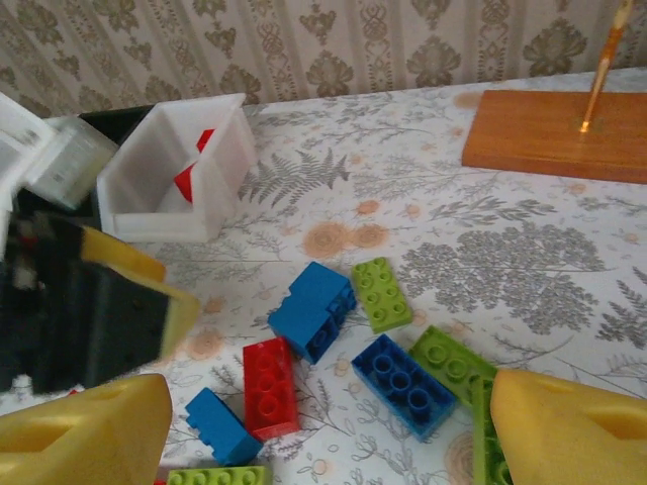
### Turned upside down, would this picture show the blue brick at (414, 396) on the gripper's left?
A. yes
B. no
A

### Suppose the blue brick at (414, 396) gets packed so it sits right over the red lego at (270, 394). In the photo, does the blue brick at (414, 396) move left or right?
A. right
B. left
B

